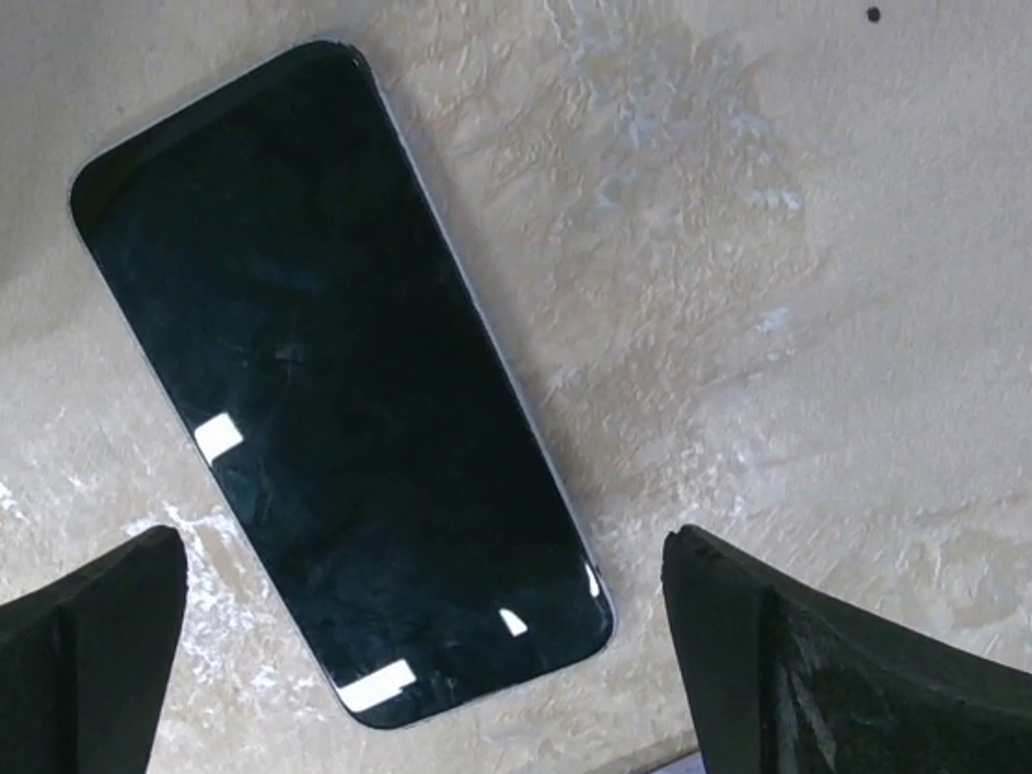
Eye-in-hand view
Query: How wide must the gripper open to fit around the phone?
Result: 72 millimetres
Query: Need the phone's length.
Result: 148 millimetres
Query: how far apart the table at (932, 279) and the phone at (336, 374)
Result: 128 millimetres
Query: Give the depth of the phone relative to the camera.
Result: 178 millimetres
